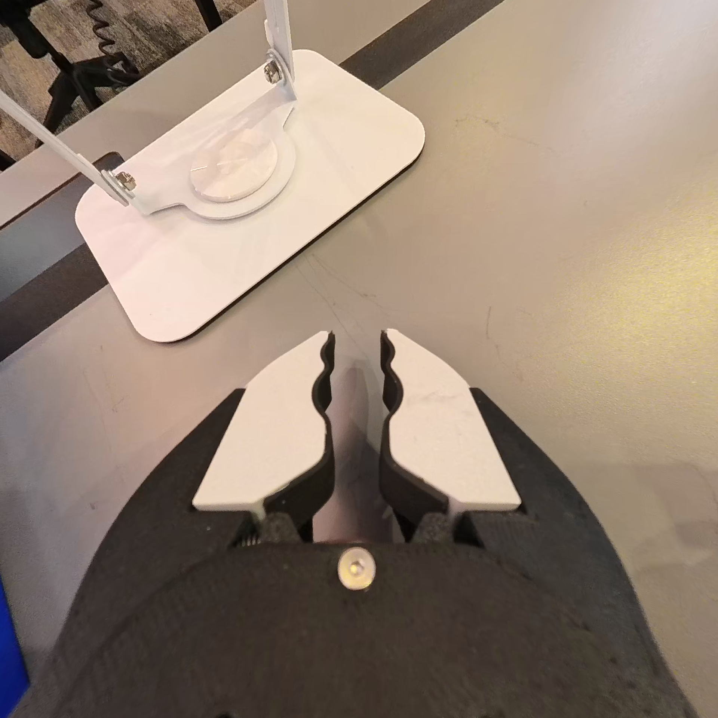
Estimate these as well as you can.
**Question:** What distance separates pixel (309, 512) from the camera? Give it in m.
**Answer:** 0.074

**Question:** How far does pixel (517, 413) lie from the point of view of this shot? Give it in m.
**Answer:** 0.142

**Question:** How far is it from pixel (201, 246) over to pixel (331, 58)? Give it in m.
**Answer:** 0.190

